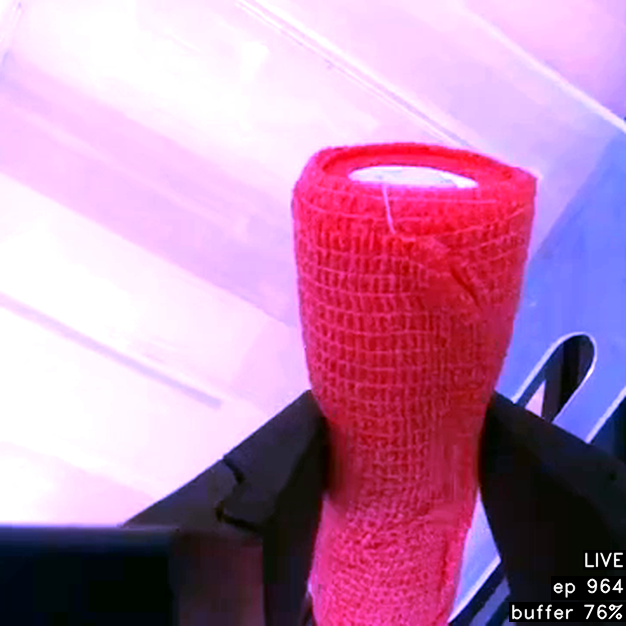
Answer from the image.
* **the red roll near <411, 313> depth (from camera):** 8 centimeters.
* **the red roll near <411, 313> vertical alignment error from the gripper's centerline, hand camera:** Up 3 centimeters.
